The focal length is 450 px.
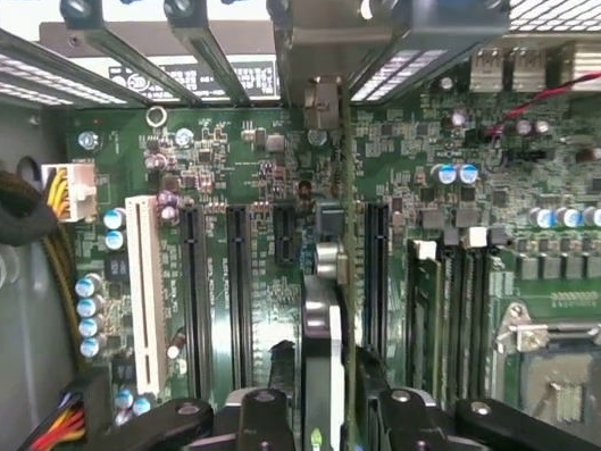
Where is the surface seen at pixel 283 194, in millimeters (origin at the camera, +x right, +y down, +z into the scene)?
(-8, -14, 199)

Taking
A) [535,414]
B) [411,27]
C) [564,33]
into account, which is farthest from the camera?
[535,414]

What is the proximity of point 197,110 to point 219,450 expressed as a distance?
0.14 m

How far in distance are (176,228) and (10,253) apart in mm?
63

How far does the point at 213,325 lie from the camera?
0.672 feet

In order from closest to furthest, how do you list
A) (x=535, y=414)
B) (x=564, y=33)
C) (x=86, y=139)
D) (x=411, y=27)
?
(x=411, y=27) < (x=564, y=33) < (x=86, y=139) < (x=535, y=414)

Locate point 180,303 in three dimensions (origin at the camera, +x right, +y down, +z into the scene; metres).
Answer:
(-0.055, 0.035, 0.203)

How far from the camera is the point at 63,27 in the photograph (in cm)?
9.1

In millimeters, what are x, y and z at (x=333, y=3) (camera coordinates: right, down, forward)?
(7, -44, 88)

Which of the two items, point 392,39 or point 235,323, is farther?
point 235,323

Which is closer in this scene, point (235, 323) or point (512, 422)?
point (512, 422)

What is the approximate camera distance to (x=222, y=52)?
0.356 ft

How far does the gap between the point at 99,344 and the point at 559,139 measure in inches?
8.93

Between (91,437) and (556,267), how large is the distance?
0.711 ft

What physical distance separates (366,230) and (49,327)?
0.14 meters

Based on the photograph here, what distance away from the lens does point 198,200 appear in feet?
0.65

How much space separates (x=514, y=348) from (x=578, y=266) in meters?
0.05

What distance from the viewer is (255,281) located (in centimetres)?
20.4

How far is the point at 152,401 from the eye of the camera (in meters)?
0.21

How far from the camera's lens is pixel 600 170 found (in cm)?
20.2

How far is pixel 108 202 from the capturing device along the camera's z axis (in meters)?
0.20

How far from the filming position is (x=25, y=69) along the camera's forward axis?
11.7 centimetres

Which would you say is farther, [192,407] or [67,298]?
[67,298]
